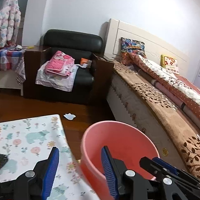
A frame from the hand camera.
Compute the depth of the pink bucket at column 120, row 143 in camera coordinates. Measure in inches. It's about 16.5 in away.
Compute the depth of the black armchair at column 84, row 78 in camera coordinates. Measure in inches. It's about 50.1 in away.
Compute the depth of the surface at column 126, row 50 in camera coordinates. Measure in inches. It's about 65.6 in away.
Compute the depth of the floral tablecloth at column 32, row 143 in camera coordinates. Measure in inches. It's about 10.9 in away.
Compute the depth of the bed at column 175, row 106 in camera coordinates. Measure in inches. It's about 30.5 in away.
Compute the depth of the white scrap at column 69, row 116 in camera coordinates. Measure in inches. It's about 47.4 in away.
